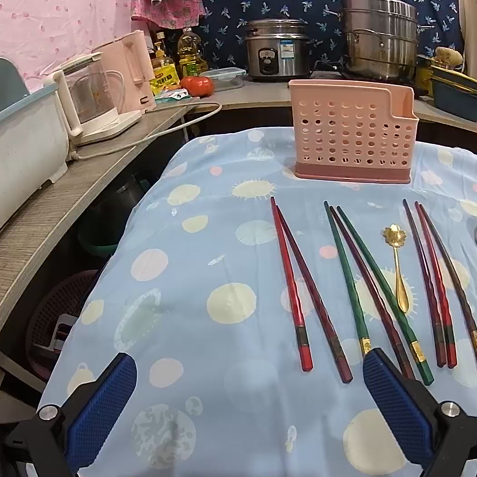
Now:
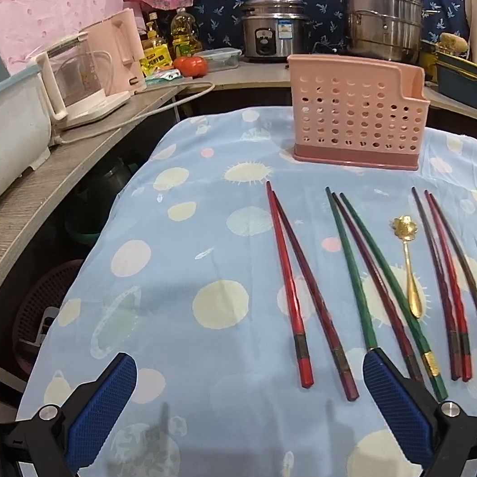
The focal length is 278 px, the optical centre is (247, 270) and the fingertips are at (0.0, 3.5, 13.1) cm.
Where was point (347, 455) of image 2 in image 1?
[343, 429]
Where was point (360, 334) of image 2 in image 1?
[353, 327]
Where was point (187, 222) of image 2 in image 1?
[199, 233]
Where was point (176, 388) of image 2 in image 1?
[191, 374]
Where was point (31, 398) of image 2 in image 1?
[52, 392]
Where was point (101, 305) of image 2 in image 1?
[123, 305]
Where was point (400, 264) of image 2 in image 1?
[389, 268]
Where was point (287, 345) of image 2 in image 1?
[289, 336]
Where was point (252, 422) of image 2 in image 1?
[259, 401]
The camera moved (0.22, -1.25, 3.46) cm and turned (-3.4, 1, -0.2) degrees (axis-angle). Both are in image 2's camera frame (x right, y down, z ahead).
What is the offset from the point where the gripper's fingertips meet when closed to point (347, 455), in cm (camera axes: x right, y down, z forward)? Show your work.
In image 1: (343, 429)
Lens distortion: too large to triangulate
Estimated depth ≈ 13.9 cm
Right of the camera ≈ 6.3 cm
Down from the camera ≈ 11.6 cm
Offset = (right, down, depth) − fingertips = (6.3, 11.6, 13.9) − (0.0, 3.5, 13.1) = (6.3, 8.1, 0.8) cm
Between the fingers? no
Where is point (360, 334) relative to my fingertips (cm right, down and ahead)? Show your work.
In image 1: (353, 327)
Lens distortion: large, but it has little effect on this depth
Without the rotation = (353, 327) rotated by (3.4, -1, 0.2) degrees = (346, 310)
Shift in y = 310 − 334 = -24 px
Pixels from centre = 310 − 270 = 40 px
Depth = (focal length × move down − pixels from centre × move ahead) ÷ shift = (278 × (-1.25) − 40 × 3.46) ÷ (-24) = (-347.5 − 138.4) ÷ (-24) = -485.9 ÷ (-24) = 20.2 cm
Right of the camera ≈ 8.9 cm
Down from the camera ≈ 5.0 cm
Offset = (right, down, depth) − fingertips = (8.9, 5.0, 20.2) − (0.0, 3.5, 13.1) = (8.9, 1.5, 7.1) cm
Between the fingers? no
